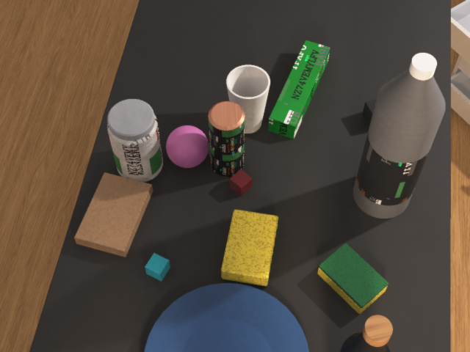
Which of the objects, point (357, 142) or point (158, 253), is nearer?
point (158, 253)

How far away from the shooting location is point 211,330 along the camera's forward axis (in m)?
1.037

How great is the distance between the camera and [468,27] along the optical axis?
6.071 ft

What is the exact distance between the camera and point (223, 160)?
1131 mm

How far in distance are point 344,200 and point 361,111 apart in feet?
0.587

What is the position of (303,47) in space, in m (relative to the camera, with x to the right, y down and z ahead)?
(0.118, -0.221, 1.274)

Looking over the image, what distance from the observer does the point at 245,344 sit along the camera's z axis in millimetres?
1026

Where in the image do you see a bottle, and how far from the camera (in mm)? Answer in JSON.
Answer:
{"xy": [399, 139], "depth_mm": 963}

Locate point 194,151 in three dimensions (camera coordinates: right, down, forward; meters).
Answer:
(-0.062, -0.038, 1.137)

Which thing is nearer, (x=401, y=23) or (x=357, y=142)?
(x=357, y=142)

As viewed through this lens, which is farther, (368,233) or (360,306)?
(368,233)

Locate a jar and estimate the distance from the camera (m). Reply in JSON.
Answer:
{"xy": [135, 140], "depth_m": 1.074}

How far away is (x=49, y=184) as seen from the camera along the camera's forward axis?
2014mm

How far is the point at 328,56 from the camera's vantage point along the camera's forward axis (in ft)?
4.244

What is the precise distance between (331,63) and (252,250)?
410mm

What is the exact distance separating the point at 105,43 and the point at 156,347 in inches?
57.30

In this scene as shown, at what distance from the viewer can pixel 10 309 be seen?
182.1cm

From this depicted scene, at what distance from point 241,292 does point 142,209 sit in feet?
0.666

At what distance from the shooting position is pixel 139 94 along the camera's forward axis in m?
1.265
